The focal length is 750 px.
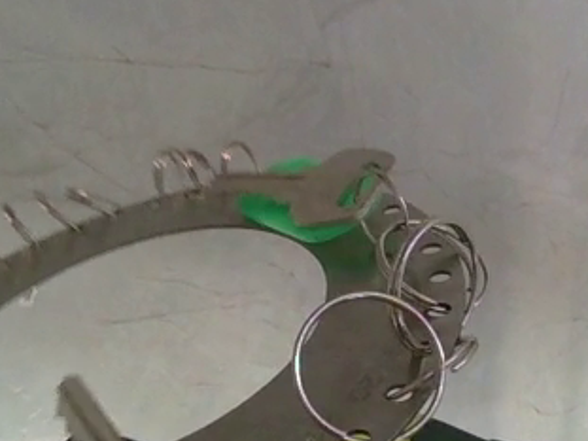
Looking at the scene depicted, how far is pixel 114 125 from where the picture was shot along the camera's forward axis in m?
0.28

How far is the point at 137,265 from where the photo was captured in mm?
290

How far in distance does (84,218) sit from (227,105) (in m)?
0.07

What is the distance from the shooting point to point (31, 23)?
25.1 centimetres

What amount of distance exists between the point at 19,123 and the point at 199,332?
0.11m

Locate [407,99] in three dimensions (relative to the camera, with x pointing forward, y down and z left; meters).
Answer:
(0.368, -0.060, -0.056)

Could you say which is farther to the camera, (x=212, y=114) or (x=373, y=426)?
(x=212, y=114)

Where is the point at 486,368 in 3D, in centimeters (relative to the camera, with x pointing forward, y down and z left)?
(45.0, 9.0, -11.8)

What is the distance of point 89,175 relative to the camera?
27.2 centimetres

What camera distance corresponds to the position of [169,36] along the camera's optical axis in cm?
28.3

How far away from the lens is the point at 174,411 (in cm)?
31.3

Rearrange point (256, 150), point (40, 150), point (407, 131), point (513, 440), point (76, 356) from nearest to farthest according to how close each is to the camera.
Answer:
point (40, 150) → point (76, 356) → point (256, 150) → point (407, 131) → point (513, 440)

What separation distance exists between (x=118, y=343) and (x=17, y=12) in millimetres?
127

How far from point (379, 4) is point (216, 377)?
0.18 metres

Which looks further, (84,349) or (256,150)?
(256,150)

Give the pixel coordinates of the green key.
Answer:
(295,203)

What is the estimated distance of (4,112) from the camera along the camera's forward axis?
0.25m

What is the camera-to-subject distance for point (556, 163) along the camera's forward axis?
1.503 feet
